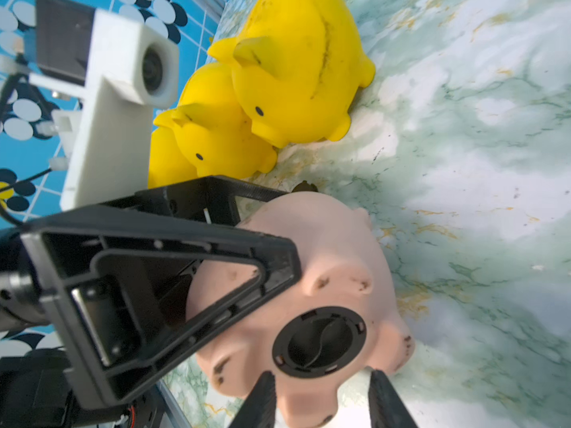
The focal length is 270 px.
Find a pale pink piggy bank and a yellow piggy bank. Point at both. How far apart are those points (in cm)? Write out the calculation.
Pale pink piggy bank: pixel (333, 327), depth ≈ 11.6 cm
Yellow piggy bank: pixel (298, 62), depth ≈ 18.9 cm
Gap in the image plane ≈ 15.2 cm
Depth gap = 18.9 - 11.6 = 7.3 cm
Straight-line distance = √(gap in the image plane² + depth gap²) = √(15.2² + 7.3²) = 16.9 cm
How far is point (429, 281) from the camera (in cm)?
16.2
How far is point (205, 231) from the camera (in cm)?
9.5
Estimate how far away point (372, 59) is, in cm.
25.1
